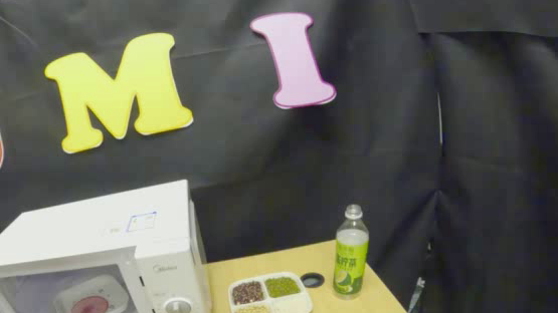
[INFO] distance from camera to pixel (253, 235): 91.7 centimetres
[INFO] extra camera distance pixel (177, 150) compared to pixel (335, 303): 24.2 centimetres
[INFO] line length pixel (171, 276) to pixel (335, 303): 35.0 centimetres
[INFO] closer one (pixel (123, 135), pixel (171, 276)): pixel (171, 276)
[INFO] range to pixel (107, 159): 76.3 centimetres
[INFO] distance from pixel (277, 67) to pixel (123, 135): 45.6 centimetres
[INFO] real distance pixel (107, 159) to pixel (253, 235): 48.7 centimetres
[INFO] range to pixel (277, 67): 83.1 centimetres
